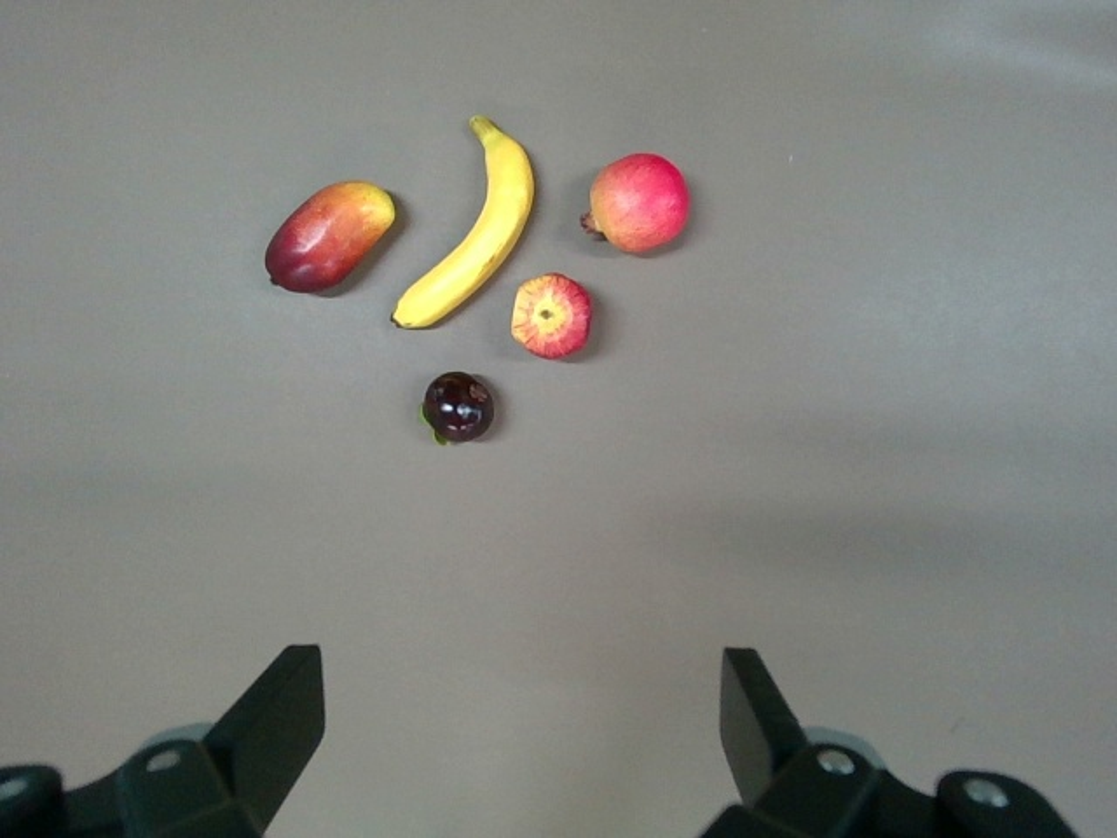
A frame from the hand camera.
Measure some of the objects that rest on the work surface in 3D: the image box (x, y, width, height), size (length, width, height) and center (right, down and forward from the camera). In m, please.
yellow banana: [393, 115, 141, 213]; [0.184, 0.075, 0.039]; [-0.071, -0.155, 0.579] m
red mango: [265, 182, 129, 111]; [0.118, 0.062, 0.051]; [-0.192, -0.155, 0.584] m

